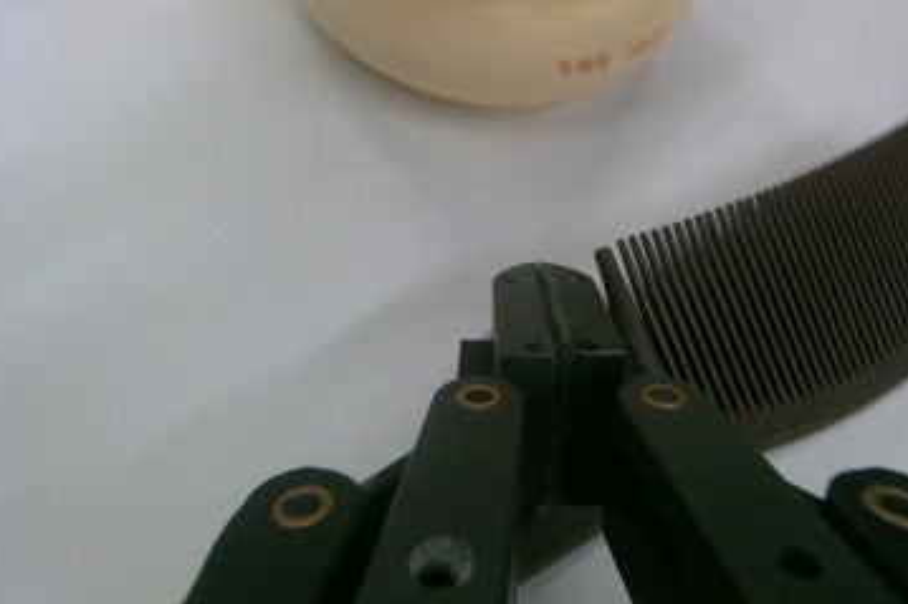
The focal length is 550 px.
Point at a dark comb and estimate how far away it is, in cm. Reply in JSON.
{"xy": [818, 304], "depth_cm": 10.8}
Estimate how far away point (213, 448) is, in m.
0.098
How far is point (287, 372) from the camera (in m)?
0.105
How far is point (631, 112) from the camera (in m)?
0.143
